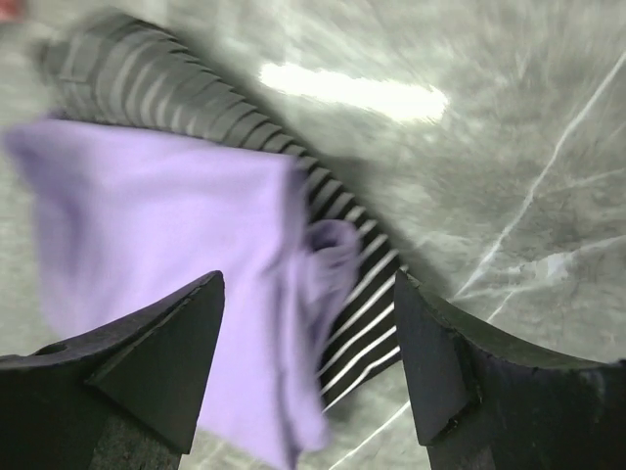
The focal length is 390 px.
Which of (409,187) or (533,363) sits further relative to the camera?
(409,187)

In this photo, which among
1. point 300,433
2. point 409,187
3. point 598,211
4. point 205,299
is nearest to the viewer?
point 205,299

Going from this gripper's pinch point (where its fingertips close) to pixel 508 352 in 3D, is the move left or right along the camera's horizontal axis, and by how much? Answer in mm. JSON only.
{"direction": "right", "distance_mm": 41}

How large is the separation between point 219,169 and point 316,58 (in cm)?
8.4

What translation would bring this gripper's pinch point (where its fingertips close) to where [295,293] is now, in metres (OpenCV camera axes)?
(-0.008, 0.013, 0.052)

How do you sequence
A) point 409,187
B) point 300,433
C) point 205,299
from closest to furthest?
point 205,299 < point 409,187 < point 300,433

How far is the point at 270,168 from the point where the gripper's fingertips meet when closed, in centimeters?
5.5

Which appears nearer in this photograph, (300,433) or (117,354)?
(117,354)

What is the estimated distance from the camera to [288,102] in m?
0.226

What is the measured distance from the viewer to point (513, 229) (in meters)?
0.188

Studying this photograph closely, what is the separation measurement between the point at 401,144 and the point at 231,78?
0.382ft

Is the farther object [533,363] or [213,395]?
[213,395]

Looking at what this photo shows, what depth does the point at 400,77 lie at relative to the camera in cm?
19.4

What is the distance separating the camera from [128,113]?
0.248 metres

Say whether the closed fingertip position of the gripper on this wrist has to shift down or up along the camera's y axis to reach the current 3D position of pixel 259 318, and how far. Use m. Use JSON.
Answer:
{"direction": "down", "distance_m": 0.029}

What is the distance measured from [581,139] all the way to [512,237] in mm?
52

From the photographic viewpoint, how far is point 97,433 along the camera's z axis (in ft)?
0.221

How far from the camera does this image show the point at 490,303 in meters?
0.201

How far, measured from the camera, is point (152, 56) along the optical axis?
0.238 m

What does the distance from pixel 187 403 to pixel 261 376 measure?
125mm

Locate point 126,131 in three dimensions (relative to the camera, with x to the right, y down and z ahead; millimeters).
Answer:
(-123, -64, 243)

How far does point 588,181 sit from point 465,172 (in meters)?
0.052

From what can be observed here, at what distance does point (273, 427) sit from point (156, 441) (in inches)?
6.56

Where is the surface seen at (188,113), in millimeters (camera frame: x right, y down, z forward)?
(-77, -69, 221)

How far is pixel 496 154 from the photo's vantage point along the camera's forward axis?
0.600 feet

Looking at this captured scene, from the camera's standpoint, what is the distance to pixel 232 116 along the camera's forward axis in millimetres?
216

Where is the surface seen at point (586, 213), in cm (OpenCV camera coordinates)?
(12.0, -0.9, 17.2)
